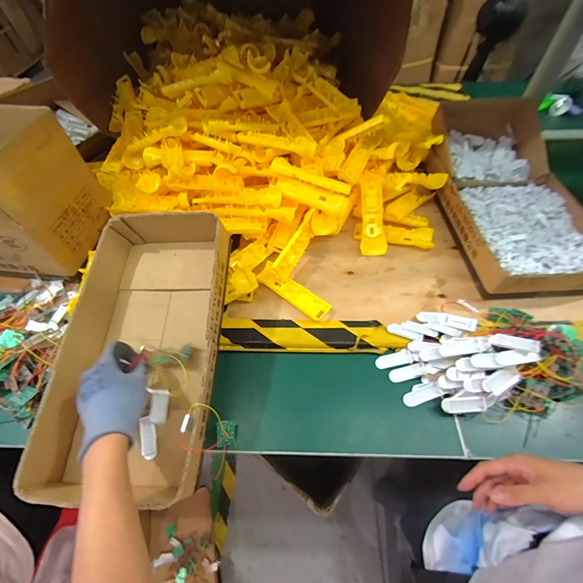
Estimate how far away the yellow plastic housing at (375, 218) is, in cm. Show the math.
Edges: (372, 170), (373, 256)
True size: about 18.3 cm
Size in the image = sqrt((373 - 372)^2 + (256 - 170)^2) = 86 px
Focal length: about 290 px
Depth = focal length * true size / size in the image = 290 * 18.3 / 86 = 61.7 cm
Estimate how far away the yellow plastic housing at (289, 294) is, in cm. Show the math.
Edges: (262, 270), (325, 316)
True size: about 15.3 cm
Size in the image = sqrt((325 - 262)^2 + (316 - 270)^2) = 78 px
Depth = focal length * true size / size in the image = 290 * 15.3 / 78 = 56.9 cm
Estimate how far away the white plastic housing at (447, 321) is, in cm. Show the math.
Edges: (417, 314), (477, 326)
True size: about 10.7 cm
Size in the image = sqrt((477 - 417)^2 + (326 - 314)^2) = 61 px
Depth = focal length * true size / size in the image = 290 * 10.7 / 61 = 50.9 cm
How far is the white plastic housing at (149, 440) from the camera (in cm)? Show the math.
Edges: (146, 415), (150, 460)
True size: about 6.5 cm
Size in the image = sqrt((150 - 146)^2 + (460 - 415)^2) = 45 px
Depth = focal length * true size / size in the image = 290 * 6.5 / 45 = 41.9 cm
